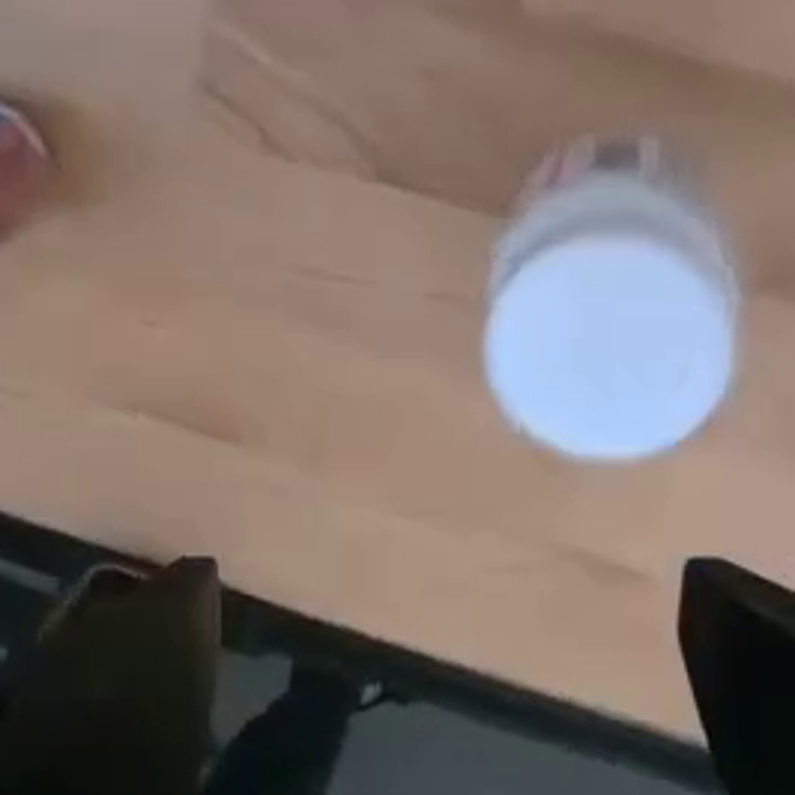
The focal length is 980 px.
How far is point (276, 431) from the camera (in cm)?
30.3
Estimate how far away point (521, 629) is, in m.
0.314
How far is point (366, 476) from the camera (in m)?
0.303
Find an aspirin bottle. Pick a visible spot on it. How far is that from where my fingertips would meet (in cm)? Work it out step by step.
Where the fingertips would meet: pixel (459, 594), depth ~ 10.9 cm
Aspirin bottle: pixel (614, 342), depth ~ 17.2 cm
Forward = object depth - fingertip depth = 17.2 - 10.9 = 6.3 cm
Right of the fingertips ~ 3.3 cm
Down from the fingertips ~ -3.4 cm
Distance = sqrt(forward**2 + right**2 + down**2) = sqrt(6.3**2 + 3.3**2 + (-3.4)**2) = 7.9 cm
